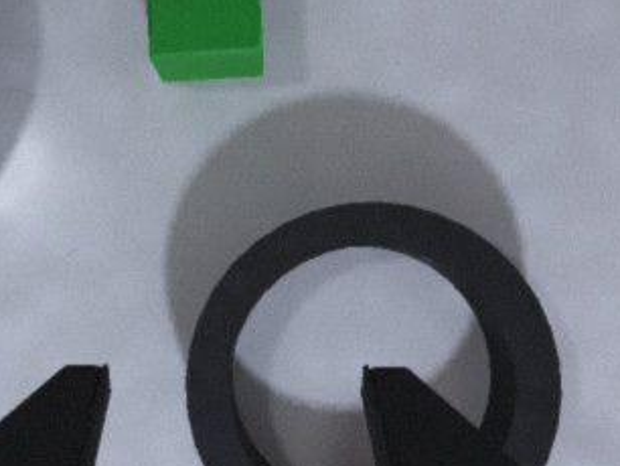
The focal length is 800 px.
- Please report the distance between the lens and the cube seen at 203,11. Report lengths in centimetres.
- 20.9 cm
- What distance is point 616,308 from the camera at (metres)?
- 0.244 m
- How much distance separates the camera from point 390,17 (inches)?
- 9.5 in
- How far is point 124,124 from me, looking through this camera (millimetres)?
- 236 mm
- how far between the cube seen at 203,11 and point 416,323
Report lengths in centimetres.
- 10.8 cm
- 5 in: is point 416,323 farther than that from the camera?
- yes
